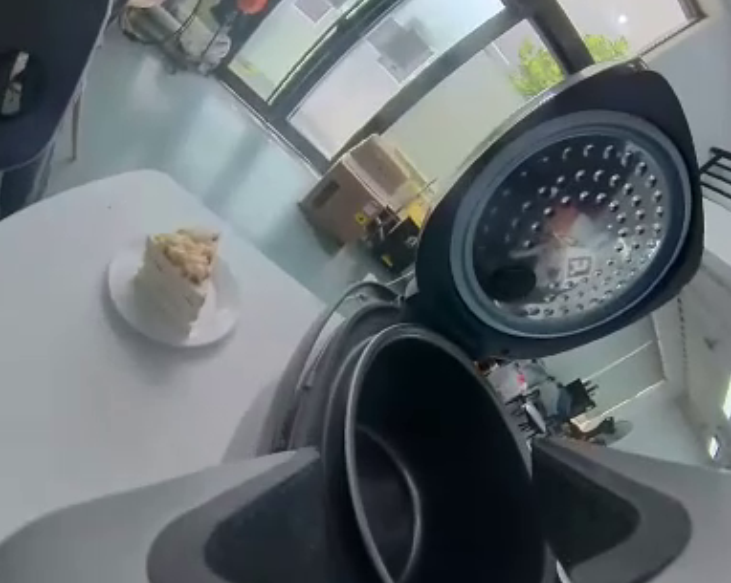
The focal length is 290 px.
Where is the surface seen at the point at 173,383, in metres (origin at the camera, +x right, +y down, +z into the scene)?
(-0.188, 0.085, 0.257)

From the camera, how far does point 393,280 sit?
2.557 metres

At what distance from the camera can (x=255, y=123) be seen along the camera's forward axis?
2.422m

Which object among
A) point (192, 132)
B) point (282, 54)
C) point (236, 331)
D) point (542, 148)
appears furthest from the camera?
point (282, 54)

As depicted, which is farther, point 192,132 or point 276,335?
point 192,132

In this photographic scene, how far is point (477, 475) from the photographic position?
263mm

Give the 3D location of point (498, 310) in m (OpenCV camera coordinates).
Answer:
(0.131, 0.019, 0.266)

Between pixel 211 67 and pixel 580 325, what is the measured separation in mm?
3295

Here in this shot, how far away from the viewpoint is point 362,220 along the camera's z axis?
2124mm

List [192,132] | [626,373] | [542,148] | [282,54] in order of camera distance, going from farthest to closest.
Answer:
[626,373] → [282,54] → [192,132] → [542,148]

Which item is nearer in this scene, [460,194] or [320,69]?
[460,194]

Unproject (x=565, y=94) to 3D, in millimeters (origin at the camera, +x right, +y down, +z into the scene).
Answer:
(116, -124, 131)

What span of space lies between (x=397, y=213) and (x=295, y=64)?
1.657m

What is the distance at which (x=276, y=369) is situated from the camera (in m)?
0.349

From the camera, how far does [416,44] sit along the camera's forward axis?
2.048 m

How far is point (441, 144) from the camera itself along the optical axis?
249.3 cm

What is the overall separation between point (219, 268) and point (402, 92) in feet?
8.672

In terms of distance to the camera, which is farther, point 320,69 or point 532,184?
point 320,69

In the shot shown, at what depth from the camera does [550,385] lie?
2.952 metres

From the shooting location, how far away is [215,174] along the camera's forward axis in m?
1.724

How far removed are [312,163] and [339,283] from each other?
145.5cm

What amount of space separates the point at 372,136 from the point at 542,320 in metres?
2.357

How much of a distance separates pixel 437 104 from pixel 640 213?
8.878 feet
